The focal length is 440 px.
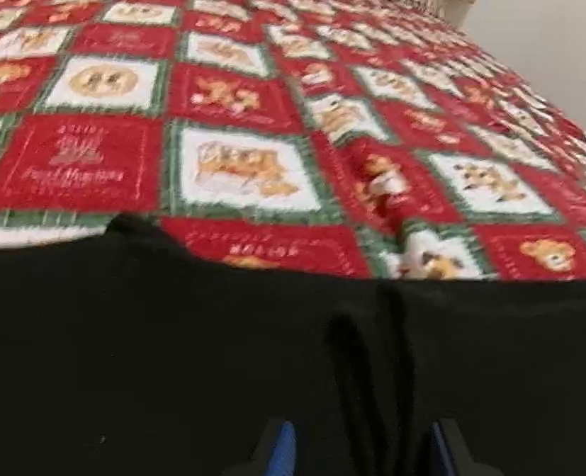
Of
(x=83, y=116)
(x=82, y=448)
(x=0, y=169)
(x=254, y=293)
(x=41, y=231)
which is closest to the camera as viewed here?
(x=82, y=448)

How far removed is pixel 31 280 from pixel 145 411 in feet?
0.190

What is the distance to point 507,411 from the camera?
0.125 metres

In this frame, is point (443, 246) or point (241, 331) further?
point (443, 246)

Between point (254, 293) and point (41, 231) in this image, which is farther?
point (41, 231)

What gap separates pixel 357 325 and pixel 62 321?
3.74 inches

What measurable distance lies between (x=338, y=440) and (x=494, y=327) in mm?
74

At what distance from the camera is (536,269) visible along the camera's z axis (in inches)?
8.39

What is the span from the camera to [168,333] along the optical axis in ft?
0.417

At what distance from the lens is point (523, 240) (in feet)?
0.768

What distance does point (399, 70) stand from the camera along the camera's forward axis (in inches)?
19.41

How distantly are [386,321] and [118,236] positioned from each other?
9.9 cm

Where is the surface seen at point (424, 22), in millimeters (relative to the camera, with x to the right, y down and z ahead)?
(348, -642, 1107)

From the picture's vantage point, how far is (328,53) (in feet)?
1.549

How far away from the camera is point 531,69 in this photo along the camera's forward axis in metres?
1.930

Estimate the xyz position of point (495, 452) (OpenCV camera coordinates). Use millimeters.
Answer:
(65, 68, 116)

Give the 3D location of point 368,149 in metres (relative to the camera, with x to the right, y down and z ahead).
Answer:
(0.050, -0.061, 0.290)

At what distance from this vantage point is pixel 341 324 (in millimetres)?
144

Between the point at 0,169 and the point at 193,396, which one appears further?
the point at 0,169

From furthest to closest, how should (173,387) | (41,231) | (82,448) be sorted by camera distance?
(41,231), (173,387), (82,448)

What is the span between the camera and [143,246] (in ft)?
0.460

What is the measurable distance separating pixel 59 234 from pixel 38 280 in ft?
0.160

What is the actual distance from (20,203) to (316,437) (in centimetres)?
16.6
